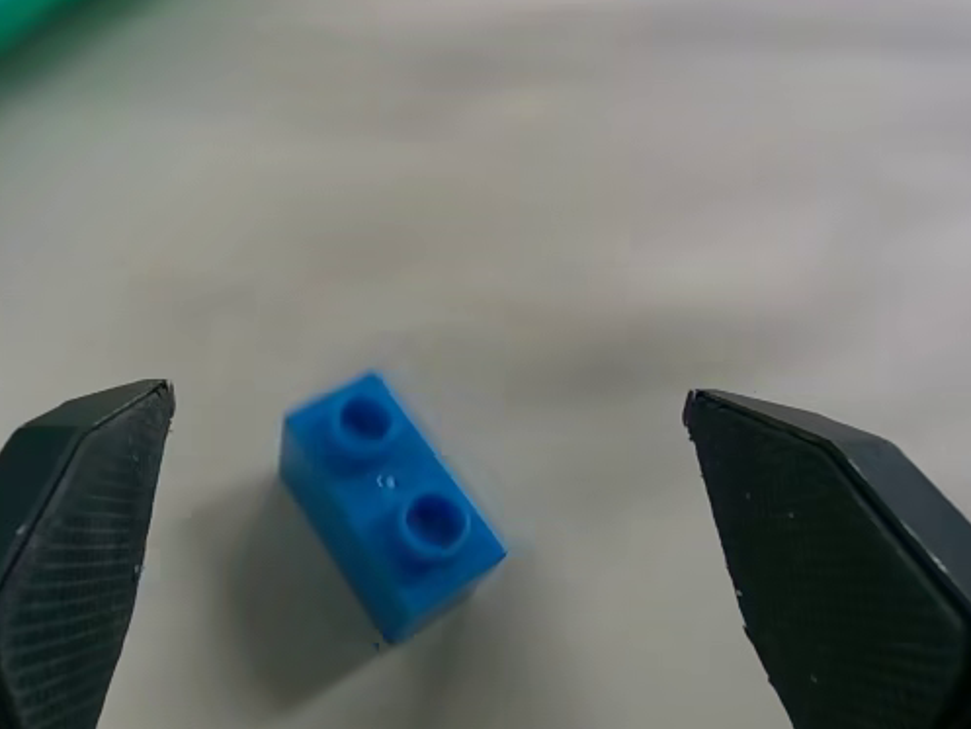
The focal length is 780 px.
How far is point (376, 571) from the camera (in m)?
0.109
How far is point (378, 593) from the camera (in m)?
0.113
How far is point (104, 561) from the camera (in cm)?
7.6
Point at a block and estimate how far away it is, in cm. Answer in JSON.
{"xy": [391, 507], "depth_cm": 11.1}
